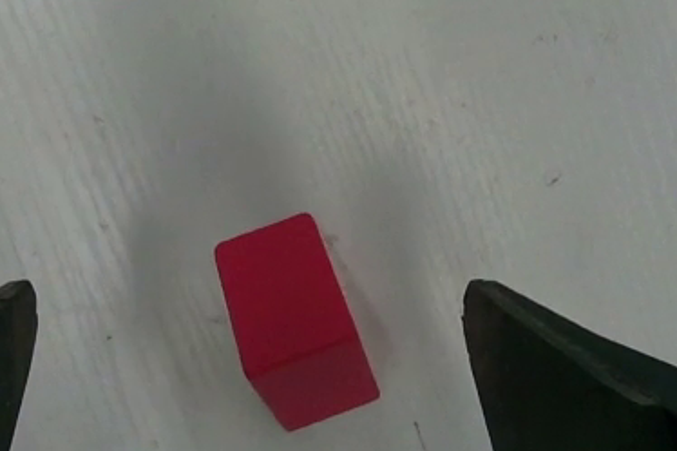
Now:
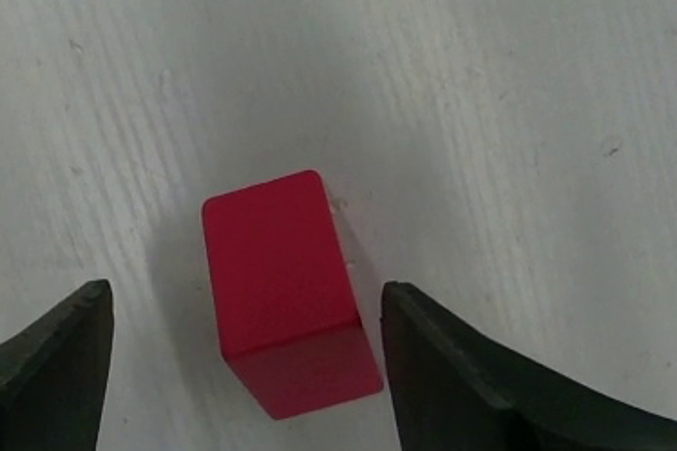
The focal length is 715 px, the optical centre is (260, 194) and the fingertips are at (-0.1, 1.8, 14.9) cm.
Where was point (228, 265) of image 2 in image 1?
[244, 298]
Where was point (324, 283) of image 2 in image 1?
[325, 306]
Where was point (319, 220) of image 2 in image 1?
[316, 253]
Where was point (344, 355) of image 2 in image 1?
[346, 367]
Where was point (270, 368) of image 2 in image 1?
[284, 383]
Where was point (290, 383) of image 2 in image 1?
[301, 396]
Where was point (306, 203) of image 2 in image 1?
[304, 241]
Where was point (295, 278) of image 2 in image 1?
[301, 304]
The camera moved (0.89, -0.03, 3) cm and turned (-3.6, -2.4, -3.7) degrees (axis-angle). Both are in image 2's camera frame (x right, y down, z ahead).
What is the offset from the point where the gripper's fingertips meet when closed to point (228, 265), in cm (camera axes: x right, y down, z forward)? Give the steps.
In image 1: (244, 298)
Lens distortion: small
With the camera's turn undone = (244, 298) rotated by (3.6, 2.4, 3.7) degrees = (269, 252)
Disparity in x = 269 - 228 = 41 px
Pixels from centre = 269 - 260 = 9 px
Depth = (focal length * move right - pixels from centre * move ahead) / disparity = (715 * 0.89 - 9 * 3) / 41 = (636.35 - 27) / 41 = 609.35 / 41 = 14.9 cm
Right of the camera = (x - centre x) * depth / focal length = (228 - 260) * 14.9 / 715 = -0.7 cm
Down from the camera = (y - centre y) * depth / focal length = (265 - 194) * 14.9 / 715 = 1.5 cm
From the fingertips = (right, down, depth) - fingertips = (-0.7, 1.5, 14.9) - (-0.1, 1.8, 14.9) = (-0.6, -0.3, 0.0) cm
Between the fingers? yes
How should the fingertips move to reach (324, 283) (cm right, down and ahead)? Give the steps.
In image 1: (325, 306)
Lens distortion: small
With the camera's turn undone = (325, 306) rotated by (3.6, 2.4, 3.7) degrees = (349, 266)
Disparity in x = 349 - 324 = 25 px
Pixels from centre = 349 - 260 = 89 px
Depth = (focal length * move right - pixels from centre * move ahead) / disparity = (715 * 0.89 - 89 * 3) / 25 = (636.35 - 267) / 25 = 369.35 / 25 = 14.8 cm
Right of the camera = (x - centre x) * depth / focal length = (324 - 260) * 14.8 / 715 = 1.3 cm
Down from the camera = (y - centre y) * depth / focal length = (283 - 194) * 14.8 / 715 = 1.8 cm
From the fingertips = (right, down, depth) - fingertips = (1.3, 1.8, 14.8) - (-0.1, 1.8, 14.9) = (1.4, 0.0, -0.1) cm
Between the fingers? yes
